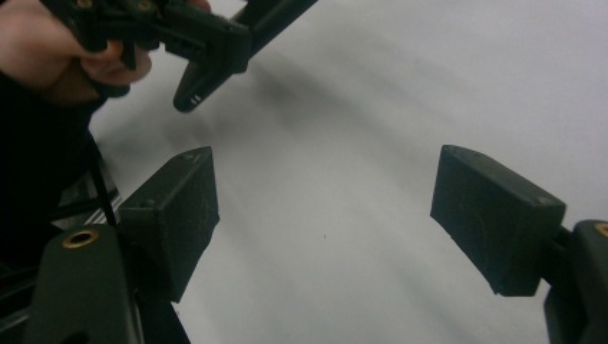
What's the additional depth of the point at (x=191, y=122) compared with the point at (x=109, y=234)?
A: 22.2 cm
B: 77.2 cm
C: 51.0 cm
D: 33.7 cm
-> A
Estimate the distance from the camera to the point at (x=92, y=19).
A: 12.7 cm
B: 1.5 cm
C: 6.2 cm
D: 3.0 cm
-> A
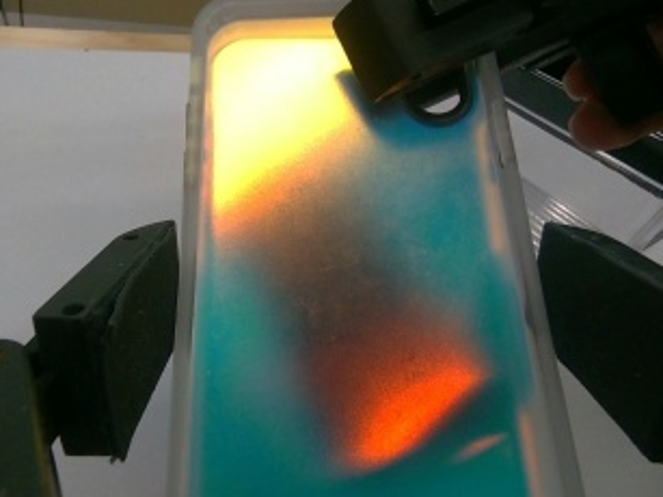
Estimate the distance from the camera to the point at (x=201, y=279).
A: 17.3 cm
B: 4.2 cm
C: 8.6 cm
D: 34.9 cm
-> C
